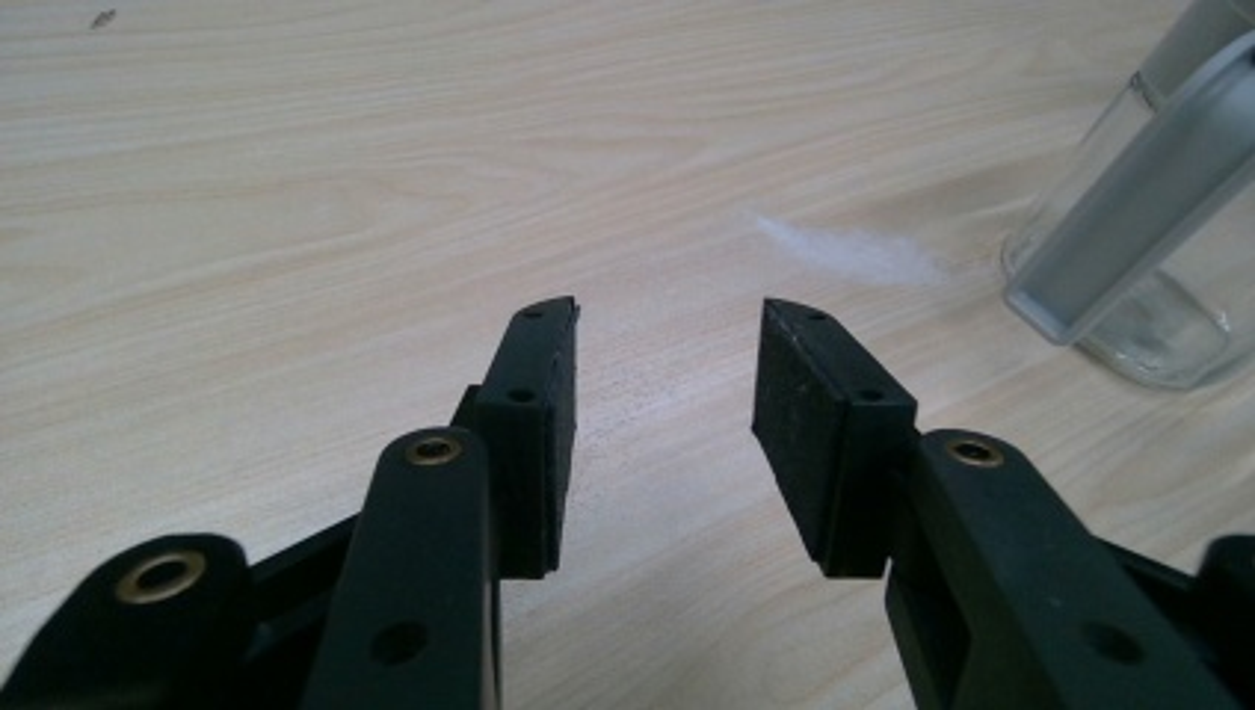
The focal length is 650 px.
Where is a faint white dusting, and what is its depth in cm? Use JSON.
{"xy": [877, 258], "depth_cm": 21.9}
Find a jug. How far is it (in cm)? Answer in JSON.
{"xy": [1132, 249], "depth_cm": 14.8}
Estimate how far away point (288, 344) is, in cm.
16.5
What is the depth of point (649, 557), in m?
0.14
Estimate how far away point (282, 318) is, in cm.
17.0
